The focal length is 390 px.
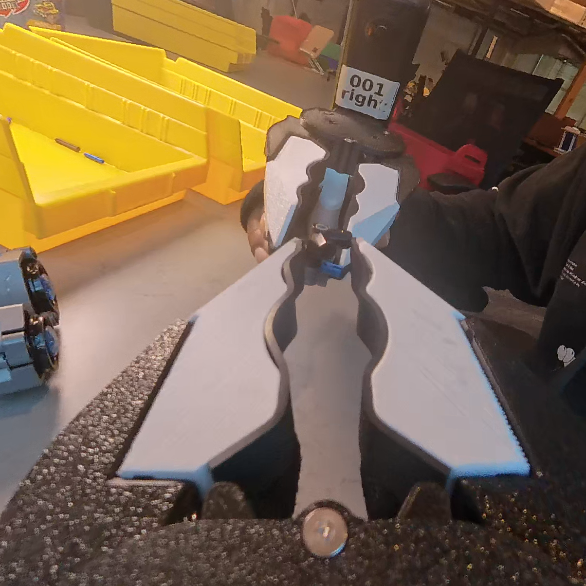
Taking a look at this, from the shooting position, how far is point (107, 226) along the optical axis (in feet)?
1.204

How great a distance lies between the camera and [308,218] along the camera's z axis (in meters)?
0.254

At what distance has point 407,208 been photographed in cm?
38.5

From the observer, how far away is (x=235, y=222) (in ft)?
1.465

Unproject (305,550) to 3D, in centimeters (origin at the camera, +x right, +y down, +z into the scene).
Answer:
(0.2, 3.3, 5.2)

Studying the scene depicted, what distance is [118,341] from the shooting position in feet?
0.866

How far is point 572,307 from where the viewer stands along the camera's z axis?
264 millimetres

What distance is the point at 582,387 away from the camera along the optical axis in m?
0.232

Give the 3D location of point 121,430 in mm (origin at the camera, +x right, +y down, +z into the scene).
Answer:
(-30, 24, 74)

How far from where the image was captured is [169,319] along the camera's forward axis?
0.959 feet

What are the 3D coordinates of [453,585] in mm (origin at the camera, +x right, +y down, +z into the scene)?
(20, 35, 46)

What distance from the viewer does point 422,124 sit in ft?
4.585
